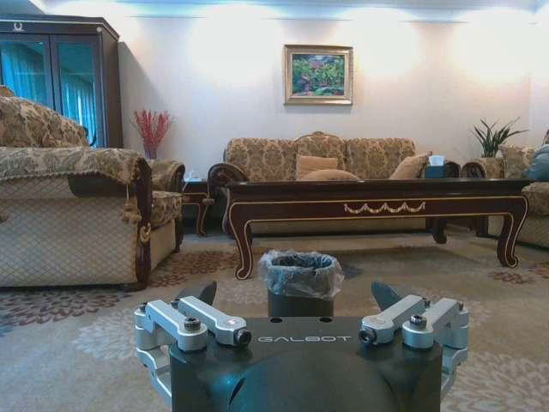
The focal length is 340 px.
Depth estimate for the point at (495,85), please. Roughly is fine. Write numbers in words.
Three hundred ninety-nine centimetres
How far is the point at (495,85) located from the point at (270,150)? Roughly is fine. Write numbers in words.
Two hundred eighty-four centimetres
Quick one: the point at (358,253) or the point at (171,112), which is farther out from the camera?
The point at (171,112)
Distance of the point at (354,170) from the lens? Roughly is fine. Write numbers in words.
Three hundred sixty centimetres
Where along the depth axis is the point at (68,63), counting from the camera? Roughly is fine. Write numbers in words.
Three hundred twenty-six centimetres
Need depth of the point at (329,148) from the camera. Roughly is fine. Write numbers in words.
Three hundred sixty-three centimetres
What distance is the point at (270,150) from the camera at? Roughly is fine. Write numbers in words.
Three hundred fifty-seven centimetres
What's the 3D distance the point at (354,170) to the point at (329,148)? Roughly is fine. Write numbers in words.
Thirty-five centimetres
